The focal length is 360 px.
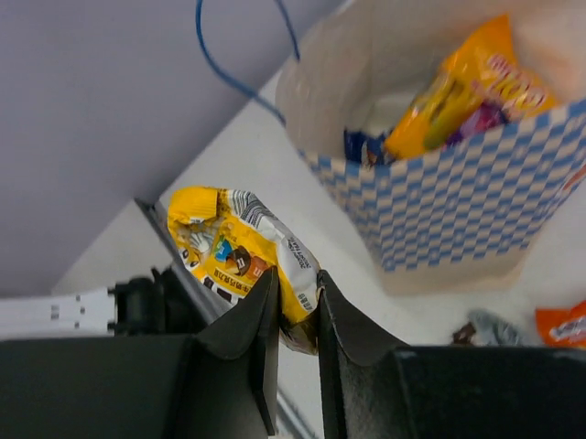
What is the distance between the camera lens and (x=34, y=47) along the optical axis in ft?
1.606

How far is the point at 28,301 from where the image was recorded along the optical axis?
432 mm

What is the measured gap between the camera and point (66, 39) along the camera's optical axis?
19.93 inches

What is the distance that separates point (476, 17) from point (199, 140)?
0.550 meters

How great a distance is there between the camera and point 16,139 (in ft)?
1.793

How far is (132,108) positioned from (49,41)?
5.88 inches

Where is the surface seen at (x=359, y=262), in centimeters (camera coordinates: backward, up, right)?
(-52.4, -5.5, 8.6)

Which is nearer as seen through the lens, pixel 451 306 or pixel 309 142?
pixel 309 142

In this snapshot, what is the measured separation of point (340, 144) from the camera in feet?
1.521

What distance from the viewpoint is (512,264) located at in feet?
1.324

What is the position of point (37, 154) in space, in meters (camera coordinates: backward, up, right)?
(-0.578, 0.116, -0.426)

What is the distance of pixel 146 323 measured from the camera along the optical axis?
1.591 feet

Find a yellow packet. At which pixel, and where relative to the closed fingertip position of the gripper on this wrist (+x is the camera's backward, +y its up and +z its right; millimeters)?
[233,245], offset (-7, 9, -27)

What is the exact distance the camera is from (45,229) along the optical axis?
26.29 inches

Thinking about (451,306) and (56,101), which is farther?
(56,101)

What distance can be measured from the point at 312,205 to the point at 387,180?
32.2 cm

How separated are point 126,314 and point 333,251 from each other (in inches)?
11.84

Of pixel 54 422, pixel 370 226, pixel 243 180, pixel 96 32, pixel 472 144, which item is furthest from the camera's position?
pixel 243 180
